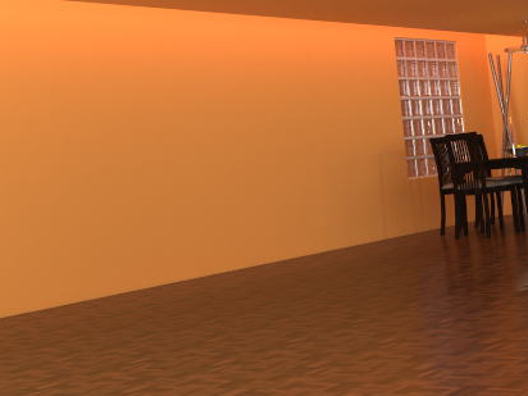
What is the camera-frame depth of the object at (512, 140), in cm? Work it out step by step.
Opposite edges: (509, 118), (513, 157)
Physical size across the line of sight ≈ 31.2 cm
Size in pixels = √((513 - 509)² + (157 - 118)²) = 39 px
Focal length ≈ 1140 px
Distance = focal length × physical size / size in pixels = 1140 × 31.2 / 39 = 912.0 cm
